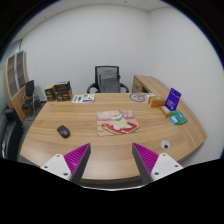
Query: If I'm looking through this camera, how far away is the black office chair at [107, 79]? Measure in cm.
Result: 132 cm
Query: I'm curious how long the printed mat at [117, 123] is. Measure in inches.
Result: 10 in
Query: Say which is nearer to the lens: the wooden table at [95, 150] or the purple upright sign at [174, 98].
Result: the wooden table
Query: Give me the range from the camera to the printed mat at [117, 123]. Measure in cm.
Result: 54 cm
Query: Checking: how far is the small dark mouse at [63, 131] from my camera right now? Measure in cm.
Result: 43 cm
